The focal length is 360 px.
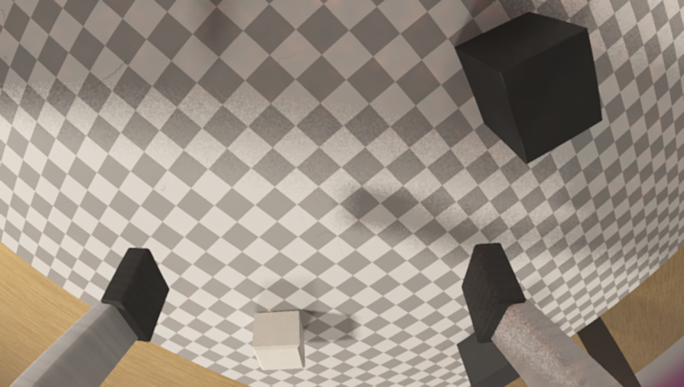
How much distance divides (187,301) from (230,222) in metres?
0.067

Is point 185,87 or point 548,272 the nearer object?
point 185,87

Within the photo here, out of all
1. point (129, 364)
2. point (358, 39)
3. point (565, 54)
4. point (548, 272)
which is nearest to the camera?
point (565, 54)

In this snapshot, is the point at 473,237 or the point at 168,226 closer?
the point at 168,226

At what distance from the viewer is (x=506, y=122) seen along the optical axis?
4.26 inches

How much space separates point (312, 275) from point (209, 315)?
71mm

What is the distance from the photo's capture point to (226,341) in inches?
8.13

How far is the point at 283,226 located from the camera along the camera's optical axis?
0.520ft

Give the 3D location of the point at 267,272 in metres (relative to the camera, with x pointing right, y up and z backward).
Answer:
(-0.038, -0.040, -0.174)

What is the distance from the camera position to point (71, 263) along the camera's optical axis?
16.0 cm

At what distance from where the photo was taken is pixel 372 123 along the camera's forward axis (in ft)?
0.442

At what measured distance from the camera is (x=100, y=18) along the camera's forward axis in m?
0.098

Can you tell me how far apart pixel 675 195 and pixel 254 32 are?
292mm

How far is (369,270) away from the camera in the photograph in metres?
0.180

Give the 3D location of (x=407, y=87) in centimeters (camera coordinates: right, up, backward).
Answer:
(2.5, 4.0, -12.8)

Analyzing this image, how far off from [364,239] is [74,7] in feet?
0.528

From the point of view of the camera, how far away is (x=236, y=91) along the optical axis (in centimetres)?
12.2
